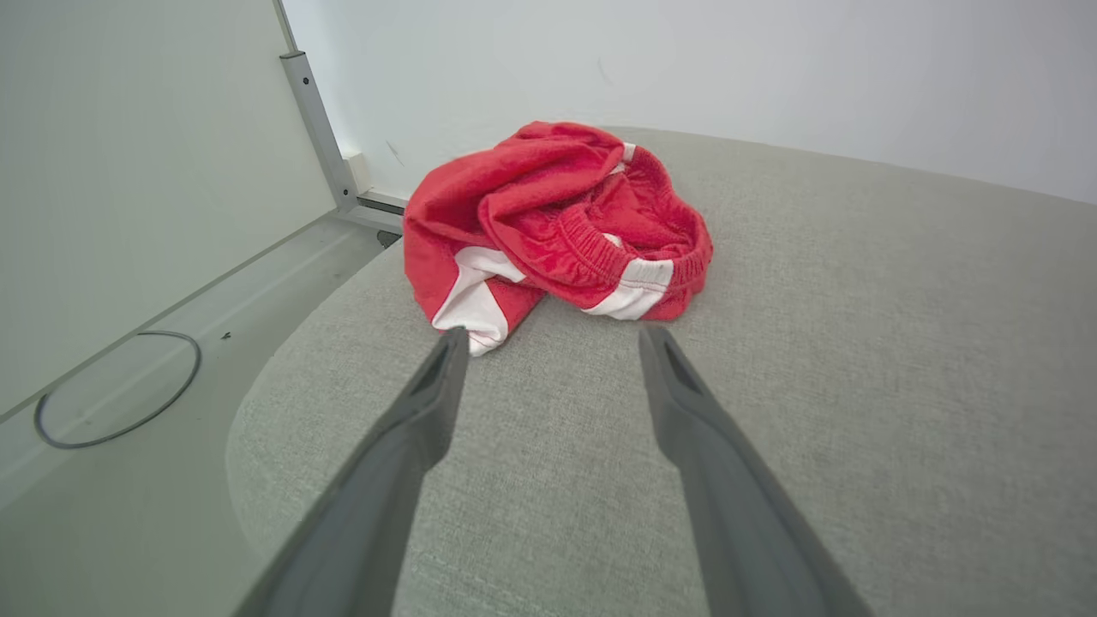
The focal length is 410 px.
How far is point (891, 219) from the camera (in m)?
0.295
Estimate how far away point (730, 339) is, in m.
0.223
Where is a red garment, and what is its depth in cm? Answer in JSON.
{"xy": [550, 215], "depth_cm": 24.0}
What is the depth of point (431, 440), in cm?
8.4
